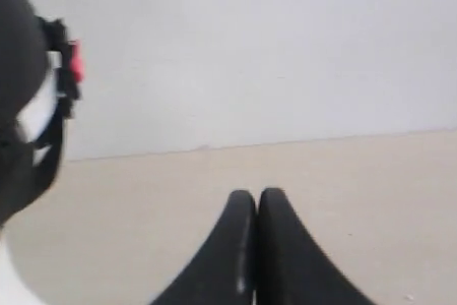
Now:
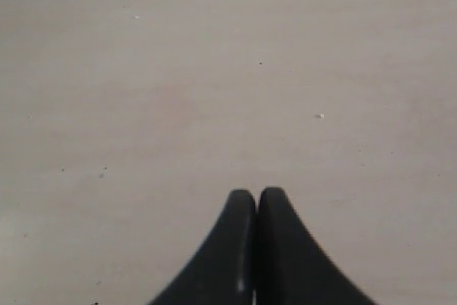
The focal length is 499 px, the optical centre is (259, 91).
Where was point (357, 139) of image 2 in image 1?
out of view
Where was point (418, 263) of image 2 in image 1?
out of view
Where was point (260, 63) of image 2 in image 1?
[344, 237]
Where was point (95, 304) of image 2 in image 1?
out of view
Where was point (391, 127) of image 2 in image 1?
out of view
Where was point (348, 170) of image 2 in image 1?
out of view
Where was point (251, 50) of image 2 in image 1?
[335, 222]
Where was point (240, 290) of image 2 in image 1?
on the gripper
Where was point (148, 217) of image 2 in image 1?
out of view
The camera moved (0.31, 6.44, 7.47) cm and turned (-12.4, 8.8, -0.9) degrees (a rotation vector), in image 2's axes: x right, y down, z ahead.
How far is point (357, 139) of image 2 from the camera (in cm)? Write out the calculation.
In image 1: out of view, so can't triangulate
Estimated depth ≈ 38.7 cm
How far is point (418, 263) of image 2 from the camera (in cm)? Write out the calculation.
In image 1: out of view, so can't triangulate
Estimated depth ≈ 29.3 cm
